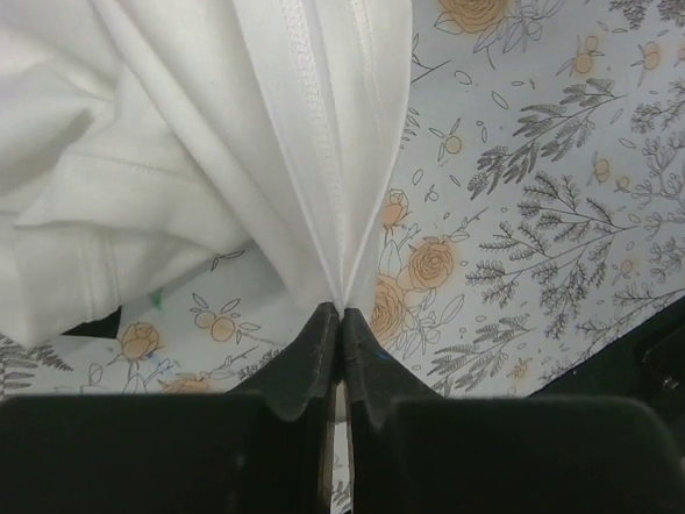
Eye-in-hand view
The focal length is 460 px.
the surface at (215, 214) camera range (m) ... 0.187
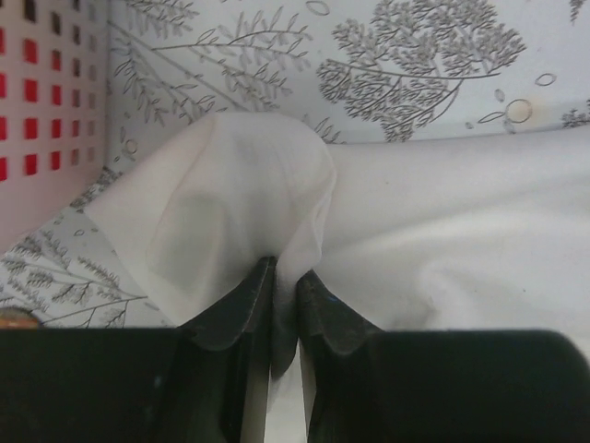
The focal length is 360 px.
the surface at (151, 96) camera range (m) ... 0.160
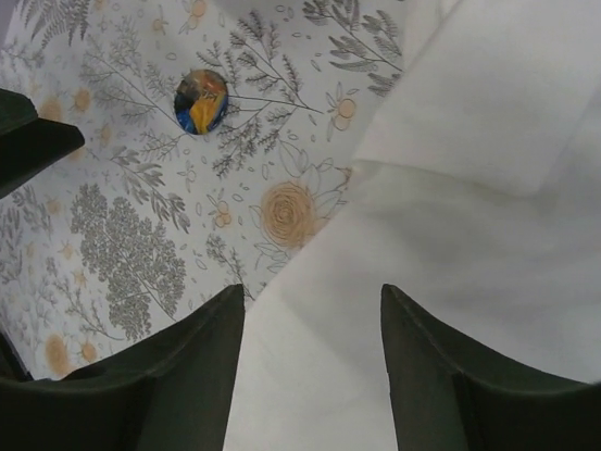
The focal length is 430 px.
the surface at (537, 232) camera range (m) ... 0.188
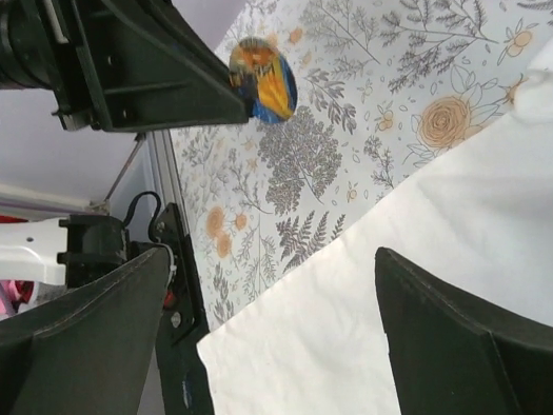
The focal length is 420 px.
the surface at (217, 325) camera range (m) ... 0.468
